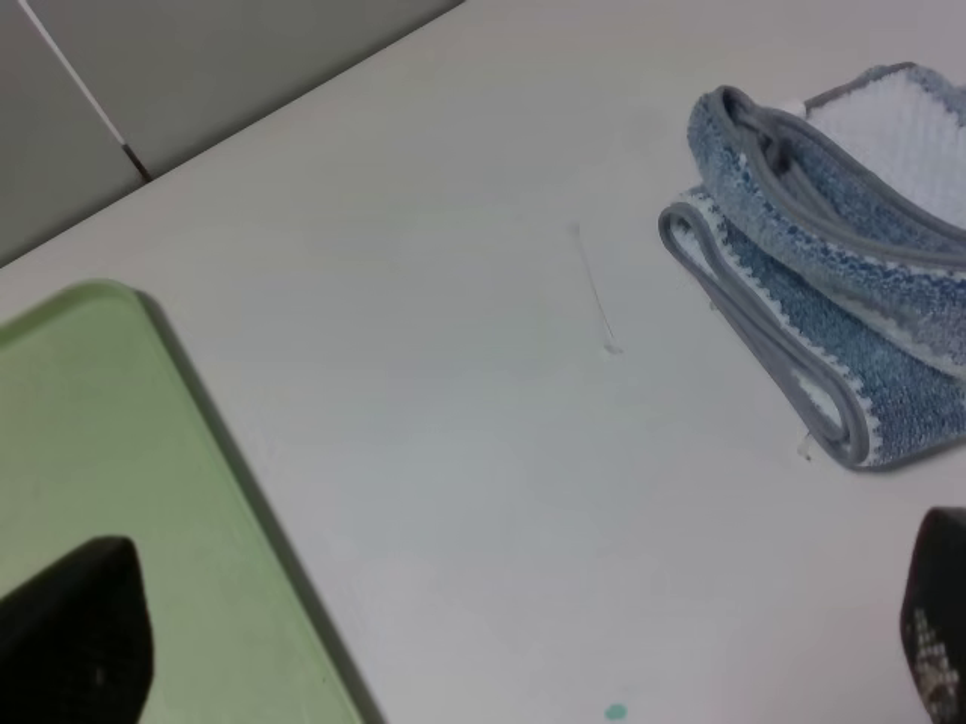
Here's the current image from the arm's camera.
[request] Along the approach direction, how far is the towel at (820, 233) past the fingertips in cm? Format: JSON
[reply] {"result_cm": 28.7}
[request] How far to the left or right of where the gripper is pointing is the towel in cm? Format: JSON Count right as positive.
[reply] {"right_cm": 14.1}
